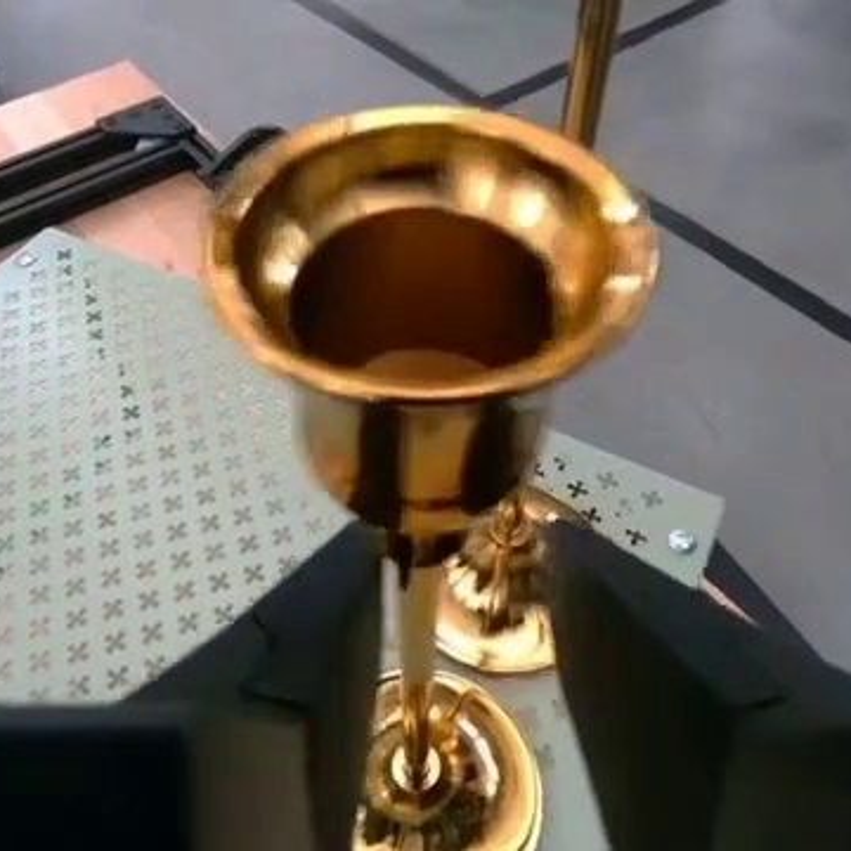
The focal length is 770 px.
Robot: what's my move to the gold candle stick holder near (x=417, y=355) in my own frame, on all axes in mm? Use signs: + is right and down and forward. -9, -32, -8
